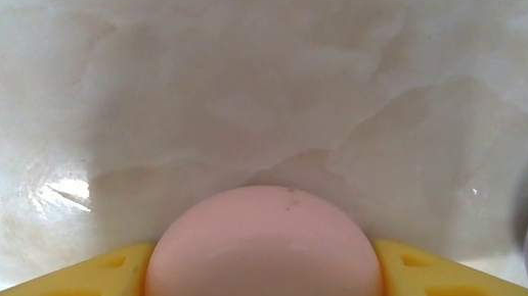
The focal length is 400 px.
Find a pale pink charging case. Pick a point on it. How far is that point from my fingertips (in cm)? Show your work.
Where the fingertips would meet: pixel (263, 263), depth ≈ 9.3 cm
Pale pink charging case: pixel (264, 269), depth ≈ 7.2 cm
Forward = object depth - fingertip depth = 7.2 - 9.3 = -2.1 cm
Right of the fingertips ≈ 0.0 cm
Down from the fingertips ≈ -0.7 cm
Distance = sqrt(forward^2 + right^2 + down^2) = sqrt((-2.1)^2 + 0.0^2 + (-0.7)^2) = 2.2 cm
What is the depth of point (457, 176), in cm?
8.8
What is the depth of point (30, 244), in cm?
9.0
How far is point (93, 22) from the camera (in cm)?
7.3
